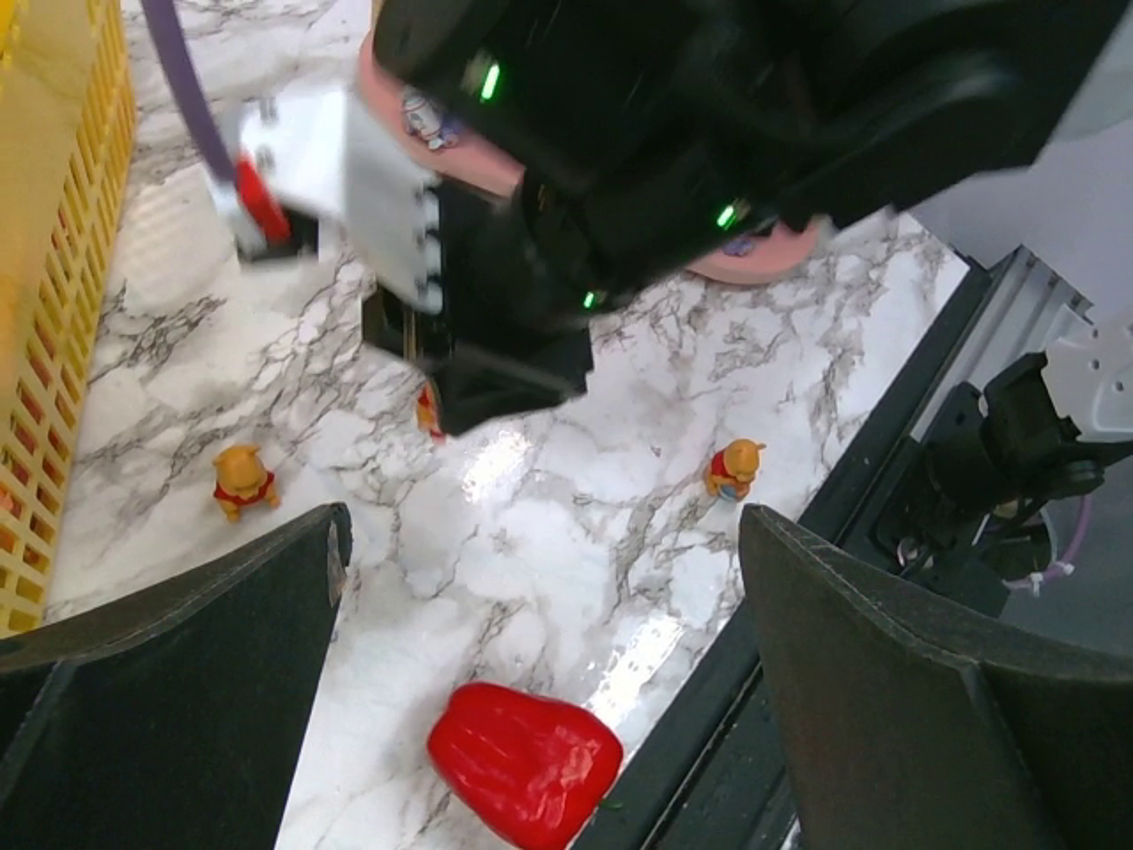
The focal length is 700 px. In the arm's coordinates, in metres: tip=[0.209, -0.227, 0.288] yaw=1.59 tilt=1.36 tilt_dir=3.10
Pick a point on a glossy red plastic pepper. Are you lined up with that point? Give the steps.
Glossy red plastic pepper: at (523, 762)
Spot straight below the gripper: (423, 687)
Error right in the image ~ 0.045 m
Error up in the image ~ -0.039 m
Image right, in the arm's axes = (cos(yaw), sin(yaw)) = (cos(1.59), sin(1.59)) = (-0.019, 1.000)
Image up, in the arm's axes = (-sin(yaw), cos(yaw)) = (-1.000, -0.019)
Move = error right * image right + error up * image up = 0.045 * (-0.019, 1.000) + (-0.039) * (-1.000, -0.019) = (0.038, 0.046) m
Goal = tip + move = (0.209, -0.227) + (0.038, 0.046) = (0.247, -0.181) m
Distance to move = sqrt(0.038**2 + 0.046**2) = 0.060 m
Lined up (within 0.02 m)? 0.060 >= 0.02, so no
